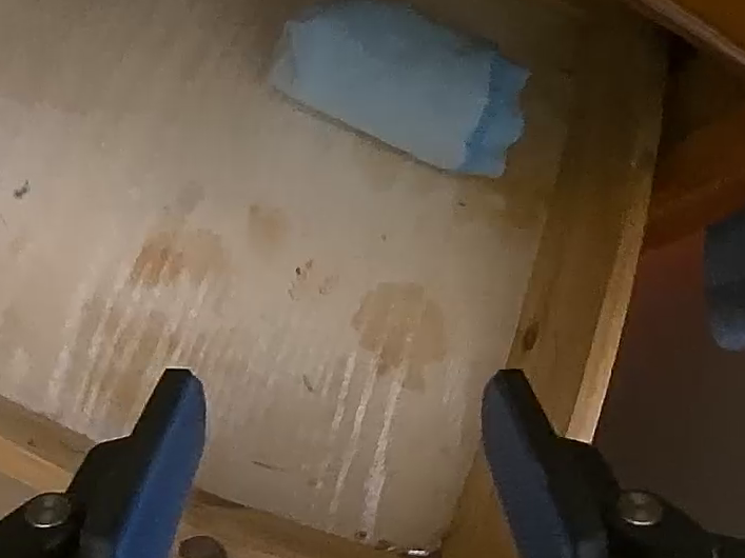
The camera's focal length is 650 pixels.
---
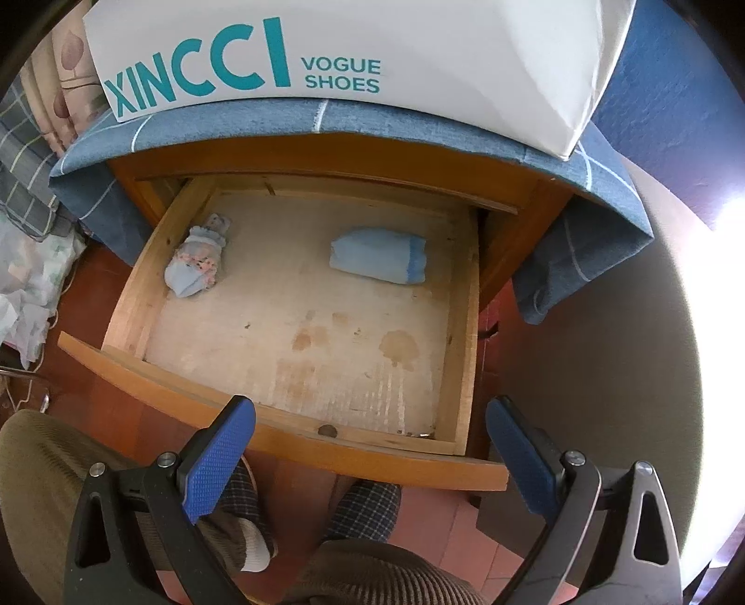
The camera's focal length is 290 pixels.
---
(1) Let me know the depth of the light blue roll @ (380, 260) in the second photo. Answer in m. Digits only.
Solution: 0.275
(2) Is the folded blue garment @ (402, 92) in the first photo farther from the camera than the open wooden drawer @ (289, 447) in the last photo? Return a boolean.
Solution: true
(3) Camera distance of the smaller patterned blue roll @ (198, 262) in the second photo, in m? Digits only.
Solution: 0.272
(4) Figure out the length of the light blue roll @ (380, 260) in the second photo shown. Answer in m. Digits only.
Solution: 0.095
